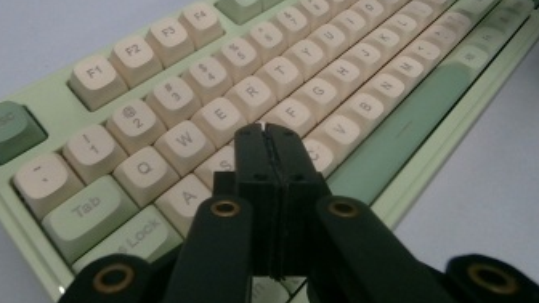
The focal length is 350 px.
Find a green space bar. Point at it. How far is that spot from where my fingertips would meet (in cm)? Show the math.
Where the fingertips would meet: at (256, 156), depth ≈ 11.4 cm
Green space bar: at (364, 175), depth ≈ 13.6 cm
Ahead = object depth − fingertip depth = 13.6 − 11.4 = 2.2 cm
Right of the fingertips ≈ 4.4 cm
Down from the fingertips ≈ 0.9 cm
Total distance = √(ahead² + right² + down²) = √(2.2² + 4.4² + 0.9²) = 5.0 cm
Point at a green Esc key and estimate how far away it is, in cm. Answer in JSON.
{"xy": [10, 132], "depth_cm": 12.3}
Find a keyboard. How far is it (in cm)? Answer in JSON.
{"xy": [350, 48], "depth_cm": 17.9}
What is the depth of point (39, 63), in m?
0.192
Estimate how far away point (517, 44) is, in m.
0.197
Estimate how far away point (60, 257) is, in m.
0.112
